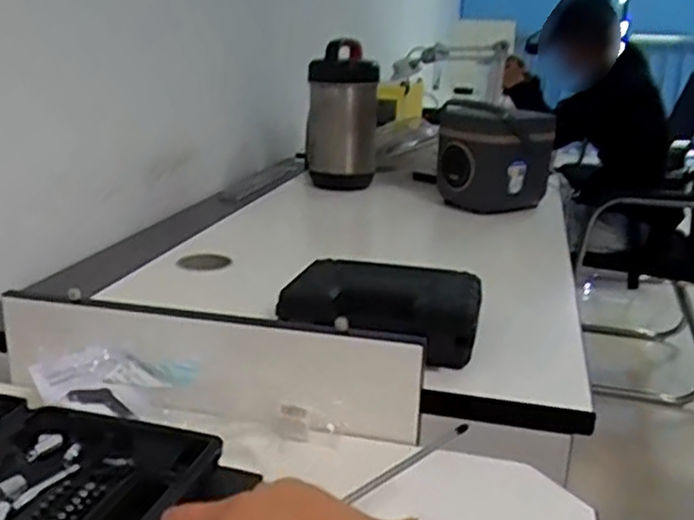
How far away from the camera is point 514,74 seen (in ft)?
7.128

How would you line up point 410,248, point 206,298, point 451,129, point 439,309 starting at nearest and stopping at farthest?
point 439,309 < point 451,129 < point 410,248 < point 206,298

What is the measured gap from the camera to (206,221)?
4.782ft

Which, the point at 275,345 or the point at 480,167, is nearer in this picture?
the point at 275,345

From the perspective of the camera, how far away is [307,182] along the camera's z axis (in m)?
1.537

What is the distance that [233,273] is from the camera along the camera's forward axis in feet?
5.846

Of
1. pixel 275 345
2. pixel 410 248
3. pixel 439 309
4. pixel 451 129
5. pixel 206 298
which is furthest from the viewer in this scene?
pixel 206 298

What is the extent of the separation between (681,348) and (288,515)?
2.632 metres

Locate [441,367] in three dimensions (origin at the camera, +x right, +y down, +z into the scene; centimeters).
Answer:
(9.6, 10.9, 72.8)

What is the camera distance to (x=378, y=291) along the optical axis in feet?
2.500

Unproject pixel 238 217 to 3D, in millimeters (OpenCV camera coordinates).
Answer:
(-257, -101, 1700)

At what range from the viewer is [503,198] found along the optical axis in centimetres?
137.3

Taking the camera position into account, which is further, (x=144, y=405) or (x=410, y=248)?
(x=410, y=248)

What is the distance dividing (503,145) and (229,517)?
1063 mm

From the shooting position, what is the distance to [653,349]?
267.9 centimetres

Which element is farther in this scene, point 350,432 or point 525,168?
point 525,168

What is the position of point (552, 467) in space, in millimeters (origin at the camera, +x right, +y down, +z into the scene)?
(193, 196, 677)

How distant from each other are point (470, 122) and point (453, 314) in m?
0.697

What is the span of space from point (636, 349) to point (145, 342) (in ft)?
7.947

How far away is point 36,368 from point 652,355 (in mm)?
2539

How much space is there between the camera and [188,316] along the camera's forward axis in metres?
0.636

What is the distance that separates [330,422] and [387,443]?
0.169ft

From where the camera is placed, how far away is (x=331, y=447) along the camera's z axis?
614mm
